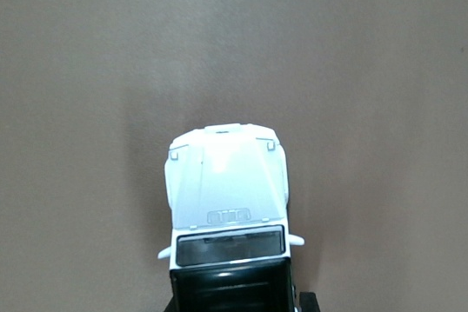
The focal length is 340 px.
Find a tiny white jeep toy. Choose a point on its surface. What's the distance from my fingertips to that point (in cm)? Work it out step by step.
Where the fingertips would meet: at (245, 310), depth ≈ 16.4 cm
Tiny white jeep toy: at (229, 199), depth ≈ 13.4 cm
Forward = object depth - fingertip depth = 13.4 - 16.4 = -3.0 cm
Right of the fingertips ≈ -0.4 cm
Down from the fingertips ≈ -5.6 cm
Straight-line distance = √(forward² + right² + down²) = √((-3.0)² + (-0.4)² + (-5.6)²) = 6.4 cm
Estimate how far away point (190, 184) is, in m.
0.134
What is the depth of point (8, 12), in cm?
15.2
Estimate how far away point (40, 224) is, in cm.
16.1
